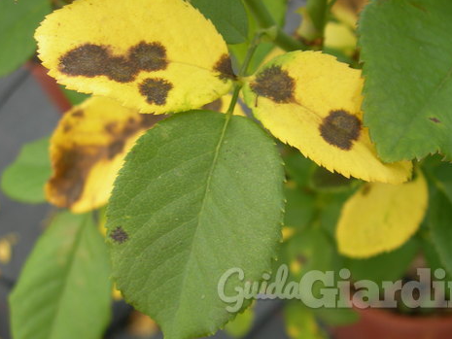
What is the Euclidean distance between the black fungal spot @ <114, 63> and the yellowing leaf @ <136, 50>? roughly 0.006 m
Tell me the distance between the camera and the black fungal spot @ <114, 63>. roughly 0.203 m
So which is further, the yellowing leaf @ <136, 50> or pixel <437, 214>? pixel <437, 214>
What depth would a depth sensor at the camera report for pixel <217, 186>? roughly 0.200 m
I want to know how far pixel <450, 0> is from the camera. roughly 0.222 m
Give me the range from the camera to pixel <137, 33>. roughly 0.204 m
